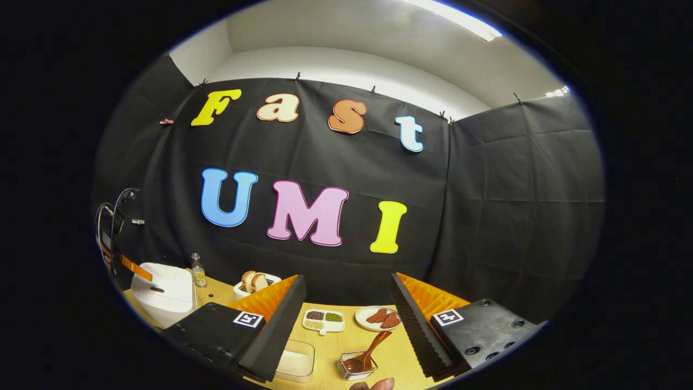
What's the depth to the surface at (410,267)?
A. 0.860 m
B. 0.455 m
A. 0.860 m
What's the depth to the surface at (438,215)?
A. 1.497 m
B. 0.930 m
B. 0.930 m
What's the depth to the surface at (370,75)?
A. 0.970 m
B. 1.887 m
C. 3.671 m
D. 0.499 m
A. 0.970 m
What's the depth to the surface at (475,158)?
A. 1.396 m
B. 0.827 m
B. 0.827 m
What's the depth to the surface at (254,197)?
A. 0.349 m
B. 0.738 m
B. 0.738 m
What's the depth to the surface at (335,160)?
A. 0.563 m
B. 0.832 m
B. 0.832 m
